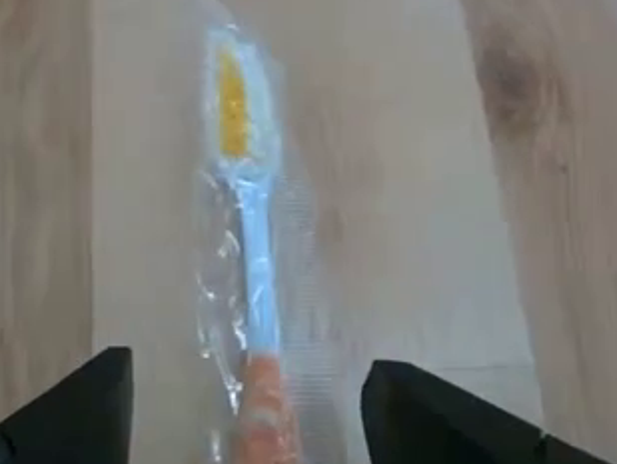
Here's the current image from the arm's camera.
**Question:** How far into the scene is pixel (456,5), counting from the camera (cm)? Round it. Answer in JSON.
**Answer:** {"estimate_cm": 16}

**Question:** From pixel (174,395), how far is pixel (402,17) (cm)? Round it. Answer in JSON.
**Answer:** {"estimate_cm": 10}

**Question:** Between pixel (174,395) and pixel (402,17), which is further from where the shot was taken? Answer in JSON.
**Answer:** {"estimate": "pixel (402,17)"}

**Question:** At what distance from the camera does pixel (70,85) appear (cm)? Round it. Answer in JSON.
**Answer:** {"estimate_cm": 14}

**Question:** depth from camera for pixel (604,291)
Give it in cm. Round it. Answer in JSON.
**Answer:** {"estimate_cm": 14}

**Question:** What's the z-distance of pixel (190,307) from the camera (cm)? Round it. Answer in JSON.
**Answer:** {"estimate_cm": 13}

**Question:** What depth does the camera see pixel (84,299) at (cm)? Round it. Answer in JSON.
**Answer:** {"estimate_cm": 13}

